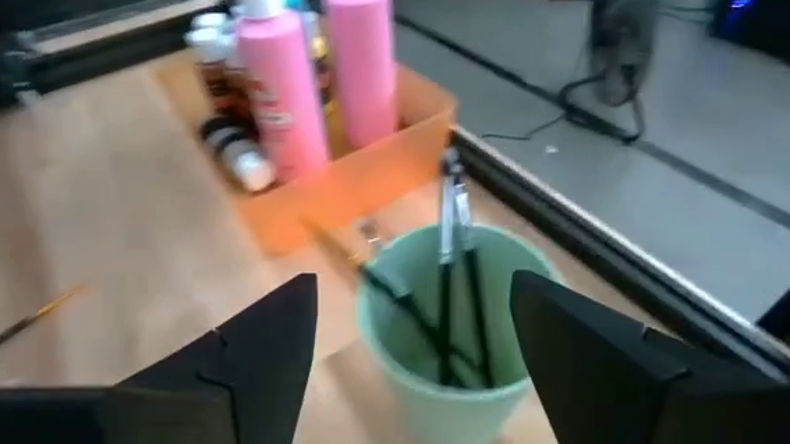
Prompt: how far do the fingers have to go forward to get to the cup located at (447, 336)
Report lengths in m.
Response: approximately 0.082 meters

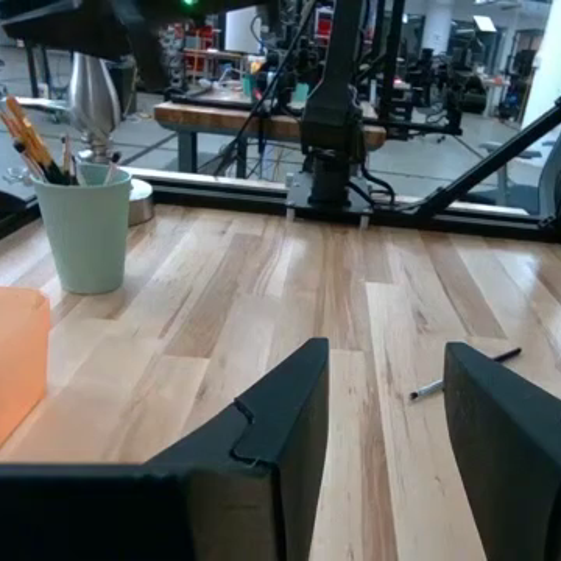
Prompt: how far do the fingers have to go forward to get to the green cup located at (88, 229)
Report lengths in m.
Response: approximately 0.338 meters

